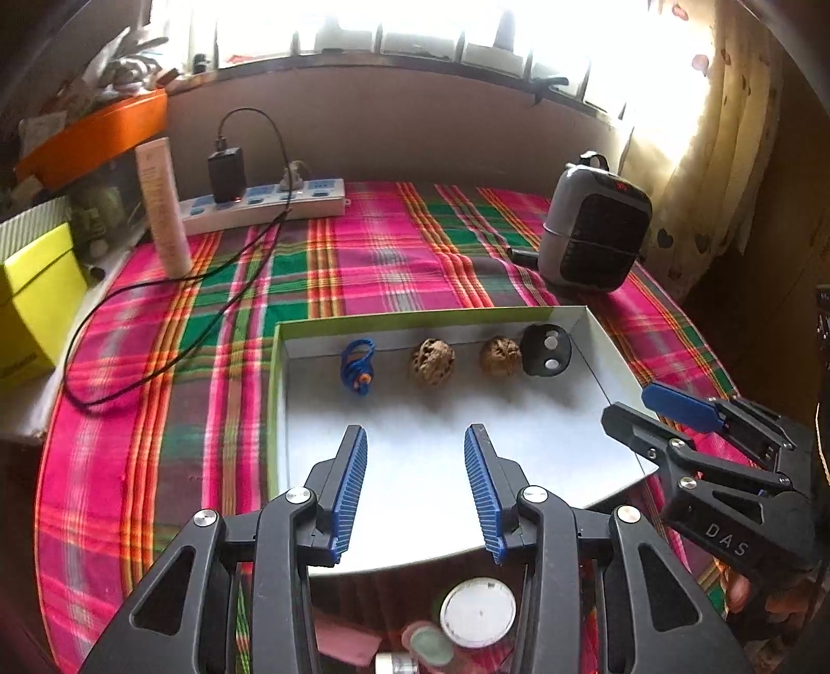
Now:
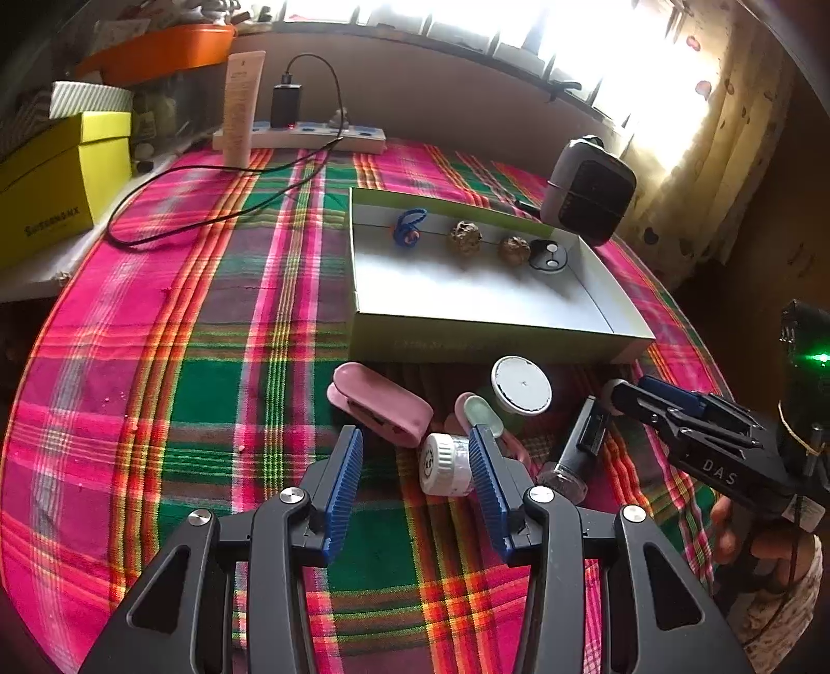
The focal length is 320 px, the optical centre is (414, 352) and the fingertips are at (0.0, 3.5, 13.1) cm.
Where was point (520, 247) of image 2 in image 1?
[507, 357]
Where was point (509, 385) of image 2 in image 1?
[460, 620]
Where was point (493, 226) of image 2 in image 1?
[472, 325]
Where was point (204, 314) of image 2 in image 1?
[158, 513]
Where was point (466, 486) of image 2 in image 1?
out of view
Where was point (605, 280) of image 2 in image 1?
[617, 368]
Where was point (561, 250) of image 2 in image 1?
[563, 339]
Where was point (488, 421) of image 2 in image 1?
[437, 649]
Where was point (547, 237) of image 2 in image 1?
[545, 320]
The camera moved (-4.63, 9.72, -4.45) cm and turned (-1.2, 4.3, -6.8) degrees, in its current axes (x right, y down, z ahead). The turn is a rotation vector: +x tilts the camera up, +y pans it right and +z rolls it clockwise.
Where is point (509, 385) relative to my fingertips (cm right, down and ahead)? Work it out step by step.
Same point in image 1: (460, 620)
Lens distortion: too large to triangulate
Estimated depth ≈ 14.6 cm
Right of the camera ≈ 4.5 cm
Down from the camera ≈ 1.6 cm
Offset = (right, down, depth) - fingertips = (4.5, 1.6, 14.6) - (0.0, 3.5, 13.1) = (4.5, -1.9, 1.5) cm
Between the fingers? no
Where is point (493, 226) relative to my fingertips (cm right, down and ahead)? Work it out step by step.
Same point in image 1: (472, 325)
Lens distortion: too large to triangulate
Estimated depth ≈ 27.5 cm
Right of the camera ≈ 7.3 cm
Down from the camera ≈ -11.7 cm
Offset = (right, down, depth) - fingertips = (7.3, -11.7, 27.5) - (0.0, 3.5, 13.1) = (7.3, -15.2, 14.4) cm
Between the fingers? no
